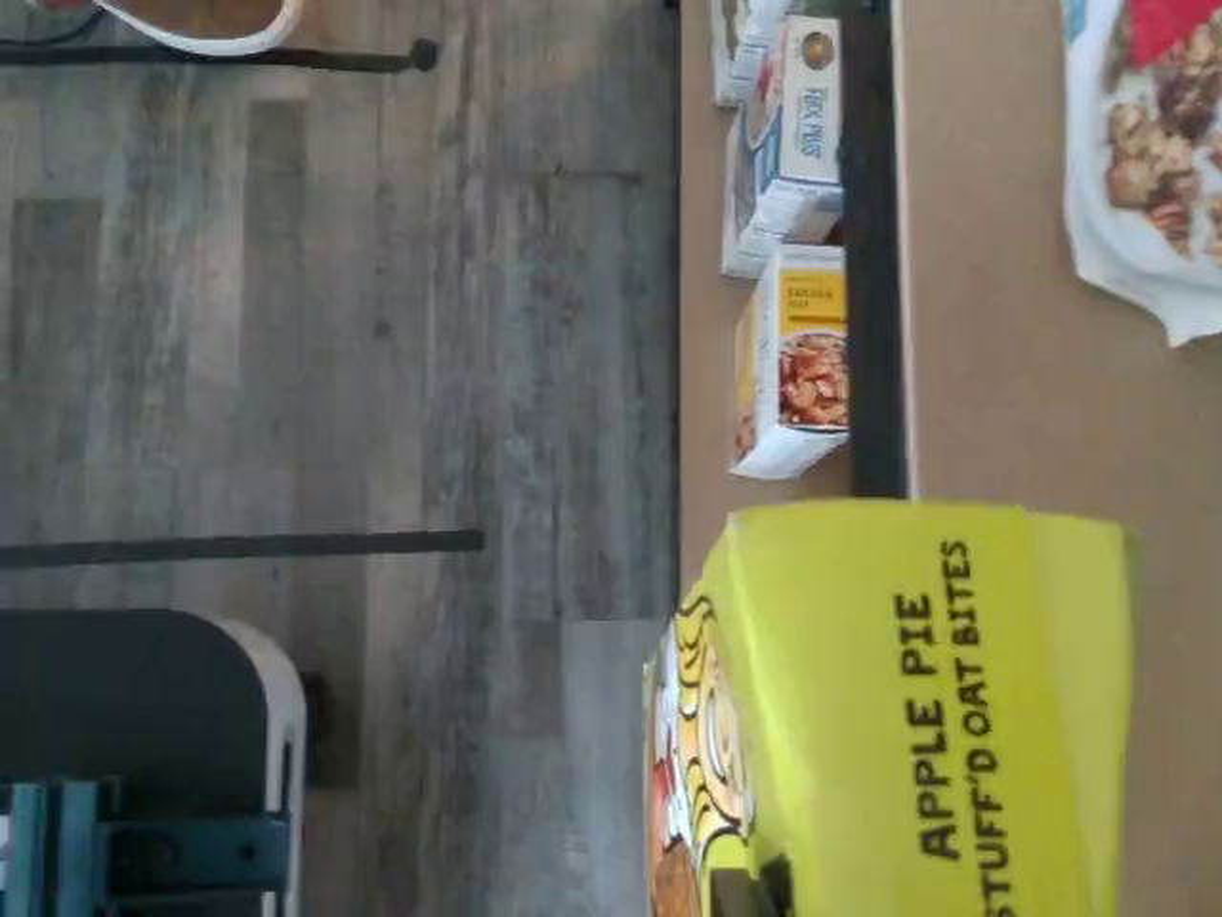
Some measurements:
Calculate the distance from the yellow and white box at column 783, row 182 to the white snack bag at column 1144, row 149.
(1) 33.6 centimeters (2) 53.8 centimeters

(2)

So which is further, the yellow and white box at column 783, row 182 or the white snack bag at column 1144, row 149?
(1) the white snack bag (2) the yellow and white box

(2)

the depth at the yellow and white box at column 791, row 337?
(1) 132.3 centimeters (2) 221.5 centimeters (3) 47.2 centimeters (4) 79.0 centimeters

(4)

